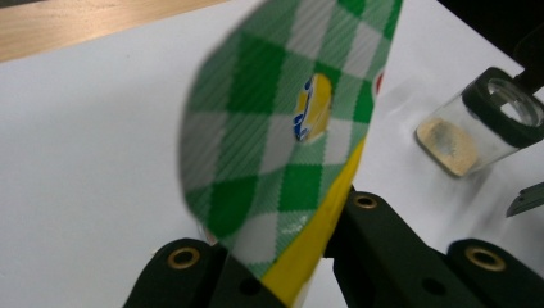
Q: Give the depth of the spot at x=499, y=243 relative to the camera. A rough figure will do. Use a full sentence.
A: The spot at x=499, y=243 has a depth from the camera of 28 centimetres.
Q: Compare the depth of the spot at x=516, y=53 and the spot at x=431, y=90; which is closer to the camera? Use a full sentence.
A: Measured from the camera, the closer of the spot at x=516, y=53 and the spot at x=431, y=90 is the spot at x=516, y=53.
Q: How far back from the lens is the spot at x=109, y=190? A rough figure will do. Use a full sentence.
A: The range from the camera to the spot at x=109, y=190 is 20 centimetres.
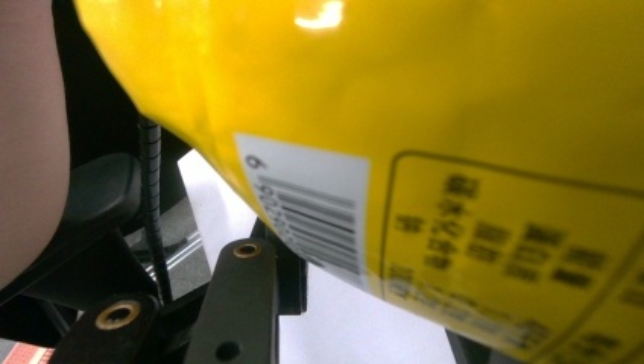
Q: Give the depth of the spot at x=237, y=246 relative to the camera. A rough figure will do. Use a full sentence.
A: The spot at x=237, y=246 has a depth from the camera of 9 centimetres.
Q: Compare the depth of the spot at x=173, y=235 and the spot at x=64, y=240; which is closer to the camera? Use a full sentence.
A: Measured from the camera, the closer of the spot at x=173, y=235 and the spot at x=64, y=240 is the spot at x=64, y=240.
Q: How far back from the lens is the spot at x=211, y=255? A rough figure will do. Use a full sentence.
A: The range from the camera to the spot at x=211, y=255 is 29 centimetres.
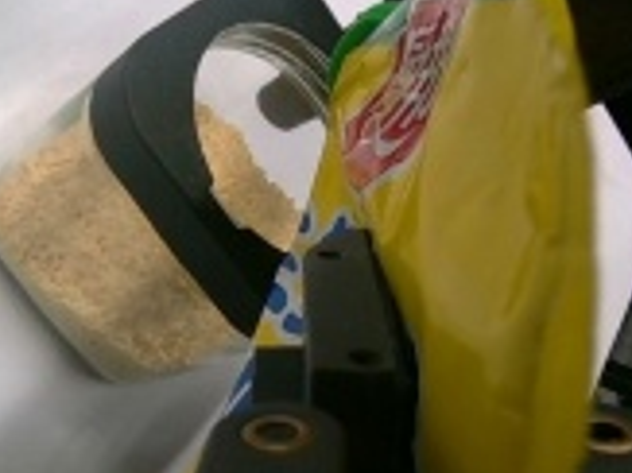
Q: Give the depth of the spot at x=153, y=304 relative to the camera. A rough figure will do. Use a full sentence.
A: The spot at x=153, y=304 has a depth from the camera of 20 centimetres.
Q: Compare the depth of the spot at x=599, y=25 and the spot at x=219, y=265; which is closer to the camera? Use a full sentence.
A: Measured from the camera, the closer of the spot at x=599, y=25 and the spot at x=219, y=265 is the spot at x=219, y=265.
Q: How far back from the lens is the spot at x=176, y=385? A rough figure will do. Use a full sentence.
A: The range from the camera to the spot at x=176, y=385 is 25 centimetres.
